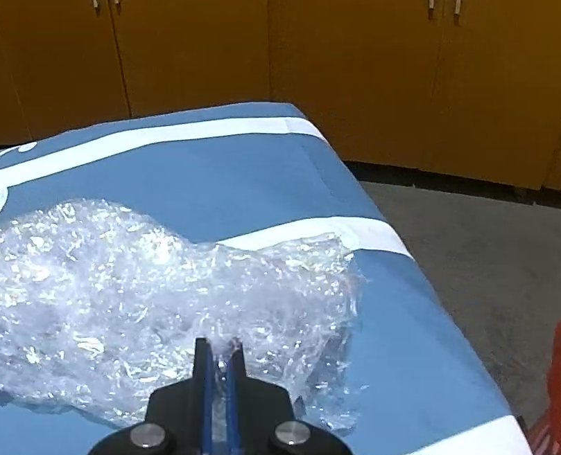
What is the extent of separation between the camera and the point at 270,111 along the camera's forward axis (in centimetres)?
34.7

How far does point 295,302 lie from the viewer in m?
0.14

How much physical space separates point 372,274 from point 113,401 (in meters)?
0.13

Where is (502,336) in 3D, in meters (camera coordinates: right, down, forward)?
(0.460, 0.212, 0.767)

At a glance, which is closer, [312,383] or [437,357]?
[312,383]

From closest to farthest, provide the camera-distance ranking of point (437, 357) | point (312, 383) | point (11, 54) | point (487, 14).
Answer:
point (312, 383) < point (437, 357) < point (487, 14) < point (11, 54)

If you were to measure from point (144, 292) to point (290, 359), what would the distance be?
0.180 ft

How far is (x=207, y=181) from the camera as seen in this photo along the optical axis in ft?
0.87

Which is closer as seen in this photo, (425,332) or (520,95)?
(425,332)

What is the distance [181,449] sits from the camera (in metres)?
0.07

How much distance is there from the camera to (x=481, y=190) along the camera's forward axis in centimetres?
111.8

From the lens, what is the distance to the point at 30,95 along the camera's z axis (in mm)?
1048

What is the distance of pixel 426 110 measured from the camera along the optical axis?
3.124 ft

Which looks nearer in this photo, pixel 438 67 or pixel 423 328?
pixel 423 328

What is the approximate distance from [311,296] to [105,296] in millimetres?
72

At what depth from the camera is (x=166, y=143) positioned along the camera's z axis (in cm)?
29.8

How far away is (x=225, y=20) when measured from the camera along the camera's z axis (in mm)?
874

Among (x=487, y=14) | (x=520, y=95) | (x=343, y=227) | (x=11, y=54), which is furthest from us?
(x=11, y=54)

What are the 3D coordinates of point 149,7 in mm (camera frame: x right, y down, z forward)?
(-286, -517, 862)

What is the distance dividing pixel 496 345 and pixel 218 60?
867 millimetres

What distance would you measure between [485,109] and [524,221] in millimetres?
329

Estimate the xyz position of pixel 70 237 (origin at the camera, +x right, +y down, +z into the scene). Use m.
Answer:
(-0.081, 0.003, 0.150)

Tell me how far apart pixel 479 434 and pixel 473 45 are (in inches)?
35.65
